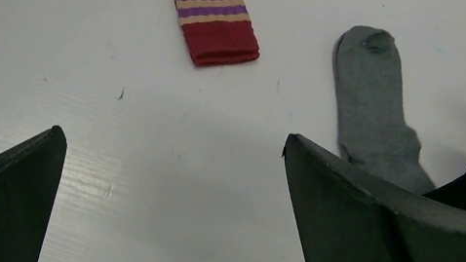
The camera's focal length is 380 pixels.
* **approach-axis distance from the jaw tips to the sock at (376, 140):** 15 cm.
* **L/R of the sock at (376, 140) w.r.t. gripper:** Right.
